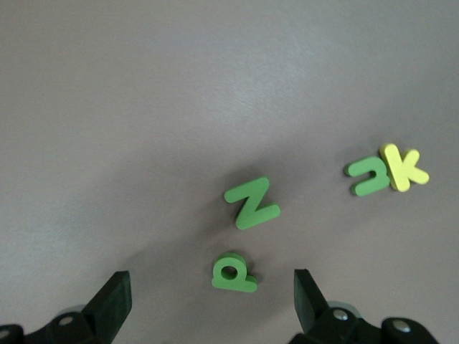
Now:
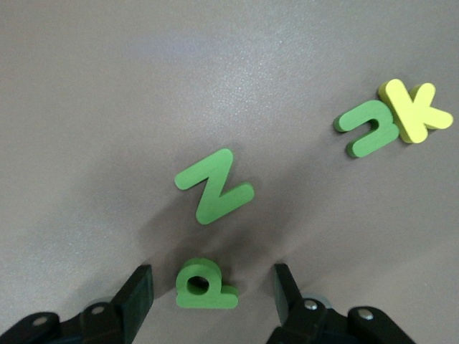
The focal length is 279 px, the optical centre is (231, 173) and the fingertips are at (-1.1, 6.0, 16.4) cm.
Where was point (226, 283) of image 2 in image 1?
[249, 273]
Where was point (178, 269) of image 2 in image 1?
[215, 258]
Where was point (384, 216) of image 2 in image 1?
[371, 239]
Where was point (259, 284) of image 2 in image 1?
[273, 277]
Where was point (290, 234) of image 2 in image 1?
[302, 244]
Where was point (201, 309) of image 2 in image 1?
[229, 290]
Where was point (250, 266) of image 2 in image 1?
[269, 263]
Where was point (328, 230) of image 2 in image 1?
[329, 245]
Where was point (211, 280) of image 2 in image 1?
[239, 270]
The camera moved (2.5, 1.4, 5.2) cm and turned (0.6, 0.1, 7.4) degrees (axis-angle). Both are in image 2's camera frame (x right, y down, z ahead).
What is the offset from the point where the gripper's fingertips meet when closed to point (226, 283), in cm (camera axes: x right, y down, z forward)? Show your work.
In image 1: (249, 273)
Lens distortion: small
With the camera's turn undone = (249, 273) rotated by (-0.6, -0.1, -7.4) degrees = (262, 273)
Shift in x = 262 − 226 = 36 px
Pixels from centre = 262 − 231 = 31 px
Depth = (focal length × move right − pixels from centre × move ahead) ÷ shift = (279 × 2.5 − 31 × 5.2) ÷ 36 = (697.5 − 161.2) ÷ 36 = 536.3 ÷ 36 = 14.9 cm
Right of the camera = (x − centre x) × depth ÷ focal length = (226 − 231) × 14.9 ÷ 279 = -0.3 cm
Down from the camera = (y − centre y) × depth ÷ focal length = (283 − 173) × 14.9 ÷ 279 = 5.9 cm
From the fingertips = (right, down, depth) − fingertips = (-0.3, 5.9, 14.9) − (-1.1, 6.0, 16.4) = (0.8, -0.1, -1.5) cm
Between the fingers? yes
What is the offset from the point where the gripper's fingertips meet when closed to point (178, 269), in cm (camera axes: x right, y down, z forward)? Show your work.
In image 1: (215, 258)
Lens distortion: small
With the camera's turn undone = (215, 258) rotated by (-0.6, -0.1, -7.4) degrees = (226, 263)
Shift in x = 226 − 178 = 48 px
Pixels from centre = 226 − 231 = -5 px
Depth = (focal length × move right − pixels from centre × move ahead) ÷ shift = (279 × 2.5 − (-5) × 5.2) ÷ 48 = (697.5 − (-26)) ÷ 48 = 723.5 ÷ 48 = 15.1 cm
Right of the camera = (x − centre x) × depth ÷ focal length = (178 − 231) × 15.1 ÷ 279 = -2.9 cm
Down from the camera = (y − centre y) × depth ÷ focal length = (269 − 173) × 15.1 ÷ 279 = 5.2 cm
From the fingertips = (right, down, depth) − fingertips = (-2.9, 5.2, 15.1) − (-1.1, 6.0, 16.4) = (-1.8, -0.8, -1.3) cm
Between the fingers? yes
